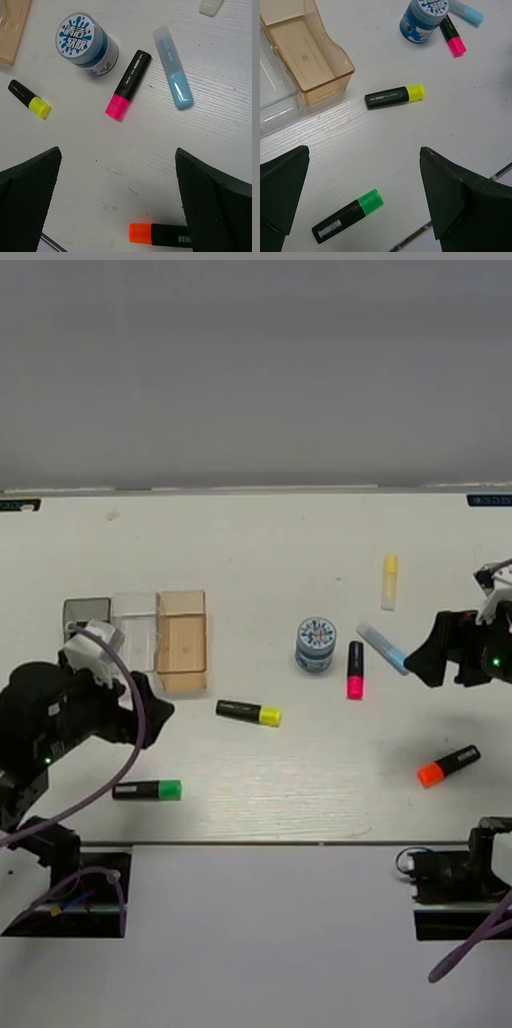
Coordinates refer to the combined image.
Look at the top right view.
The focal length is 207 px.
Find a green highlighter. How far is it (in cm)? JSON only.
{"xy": [347, 215], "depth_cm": 28.7}
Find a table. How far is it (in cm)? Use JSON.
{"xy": [379, 142], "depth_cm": 33.6}
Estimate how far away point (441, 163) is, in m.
0.11
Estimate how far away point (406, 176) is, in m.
0.34
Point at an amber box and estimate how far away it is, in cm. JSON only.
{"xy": [328, 84], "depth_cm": 27.2}
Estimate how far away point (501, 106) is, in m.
0.41
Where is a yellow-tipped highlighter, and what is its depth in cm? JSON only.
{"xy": [394, 95], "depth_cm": 34.3}
